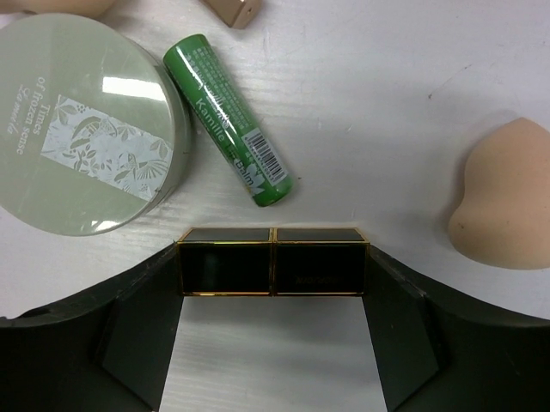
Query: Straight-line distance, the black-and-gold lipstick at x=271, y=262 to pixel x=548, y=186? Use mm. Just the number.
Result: 98
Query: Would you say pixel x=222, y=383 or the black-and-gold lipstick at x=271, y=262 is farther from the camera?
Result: pixel x=222, y=383
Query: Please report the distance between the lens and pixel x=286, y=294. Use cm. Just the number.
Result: 13.2
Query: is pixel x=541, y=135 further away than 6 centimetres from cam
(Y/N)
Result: Y
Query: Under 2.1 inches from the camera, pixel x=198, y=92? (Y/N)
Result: N
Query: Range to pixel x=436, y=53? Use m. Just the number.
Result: 0.134
